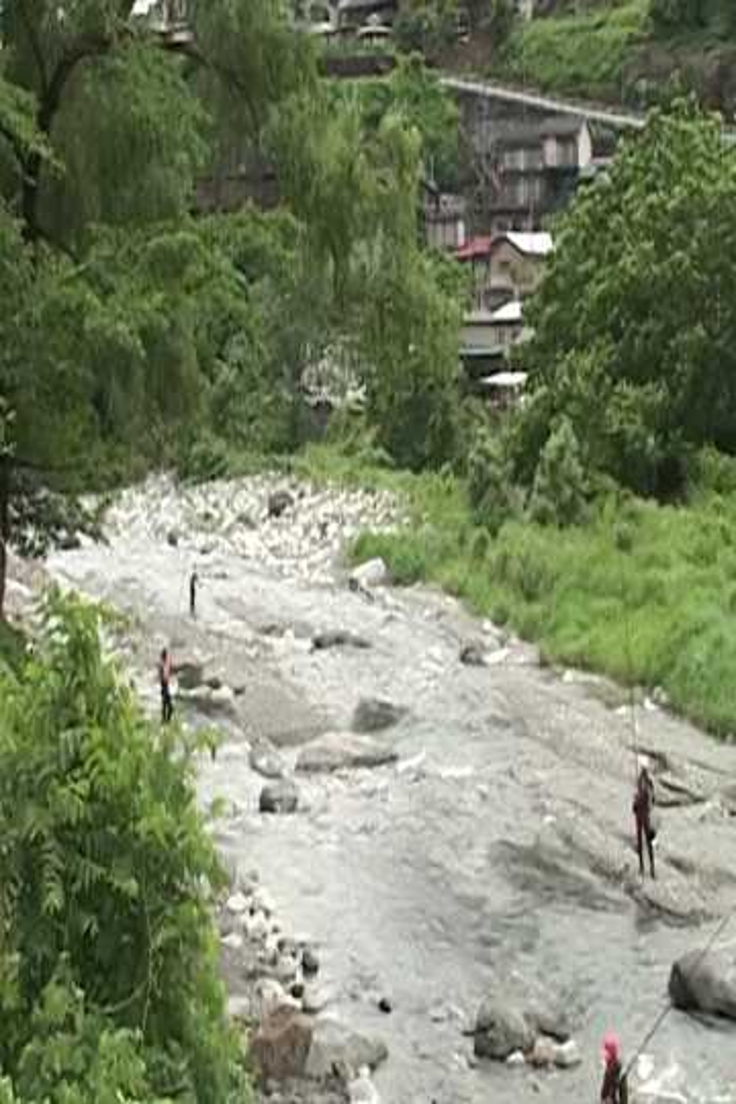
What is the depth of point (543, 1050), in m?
13.742
